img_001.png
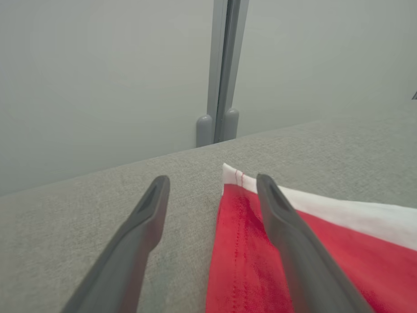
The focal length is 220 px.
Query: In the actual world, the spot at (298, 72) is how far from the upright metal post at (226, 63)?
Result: Roughly 20.9 centimetres.
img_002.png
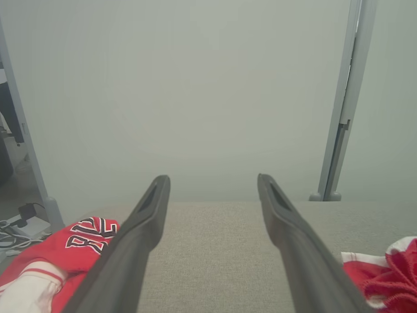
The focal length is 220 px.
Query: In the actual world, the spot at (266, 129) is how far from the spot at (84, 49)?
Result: About 57.3 centimetres apart.
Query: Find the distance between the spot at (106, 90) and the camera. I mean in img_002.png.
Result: Around 66.6 centimetres.
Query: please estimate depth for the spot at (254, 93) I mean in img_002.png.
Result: 66.6 centimetres from the camera.
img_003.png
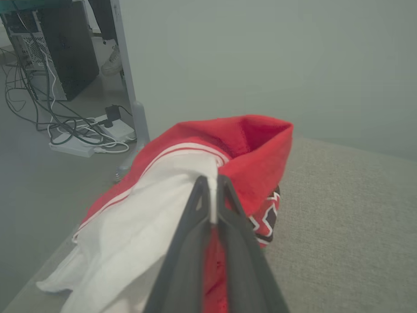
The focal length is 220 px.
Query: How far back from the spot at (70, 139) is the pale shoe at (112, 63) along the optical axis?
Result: The gap is 54.1 centimetres.
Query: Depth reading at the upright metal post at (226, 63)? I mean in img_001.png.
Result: Estimated at 46.7 centimetres.
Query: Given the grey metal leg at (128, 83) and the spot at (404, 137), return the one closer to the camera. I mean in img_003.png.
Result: The spot at (404, 137), it seems.
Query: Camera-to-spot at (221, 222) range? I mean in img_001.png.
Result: I'd estimate 13.6 centimetres.
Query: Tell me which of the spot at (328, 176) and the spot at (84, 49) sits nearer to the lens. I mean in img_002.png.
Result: The spot at (84, 49) is closer to the camera.
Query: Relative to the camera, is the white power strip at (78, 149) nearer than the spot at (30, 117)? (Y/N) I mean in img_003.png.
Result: Y
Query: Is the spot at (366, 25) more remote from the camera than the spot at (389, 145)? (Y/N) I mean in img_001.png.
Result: Y
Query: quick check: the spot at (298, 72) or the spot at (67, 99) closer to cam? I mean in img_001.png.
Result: Pretty sure it's the spot at (67, 99).
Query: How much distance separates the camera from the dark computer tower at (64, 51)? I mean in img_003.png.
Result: Its depth is about 127.7 centimetres.
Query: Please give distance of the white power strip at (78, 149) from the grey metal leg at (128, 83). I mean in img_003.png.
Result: ~41.7 centimetres
